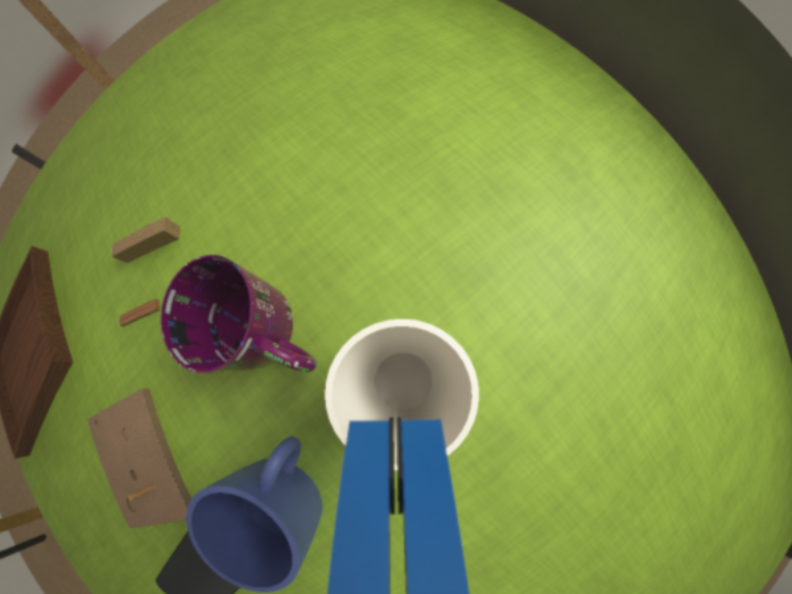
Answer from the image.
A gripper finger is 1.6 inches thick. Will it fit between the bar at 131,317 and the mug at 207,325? Yes.
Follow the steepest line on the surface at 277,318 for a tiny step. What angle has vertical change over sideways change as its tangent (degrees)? 89°.
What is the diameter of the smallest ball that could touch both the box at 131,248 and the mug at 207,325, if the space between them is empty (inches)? 3.6 inches.
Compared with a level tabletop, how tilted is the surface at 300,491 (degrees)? 87°.
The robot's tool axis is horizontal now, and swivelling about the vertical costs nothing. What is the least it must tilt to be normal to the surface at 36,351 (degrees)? 90°.
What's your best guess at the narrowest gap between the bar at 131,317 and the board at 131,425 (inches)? 2.8 inches.
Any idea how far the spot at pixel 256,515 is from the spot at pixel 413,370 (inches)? 7.5 inches.
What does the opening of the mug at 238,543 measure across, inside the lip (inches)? 3.0 inches.
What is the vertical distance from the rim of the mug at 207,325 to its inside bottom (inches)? 2.9 inches.
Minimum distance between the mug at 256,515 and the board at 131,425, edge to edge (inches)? 2.3 inches.
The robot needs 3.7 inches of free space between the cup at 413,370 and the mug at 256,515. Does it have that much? No.
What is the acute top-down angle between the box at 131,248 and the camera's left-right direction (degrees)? 12°.
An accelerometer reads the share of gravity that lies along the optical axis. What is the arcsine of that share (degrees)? 79°.
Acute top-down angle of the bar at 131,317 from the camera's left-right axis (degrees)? 15°.
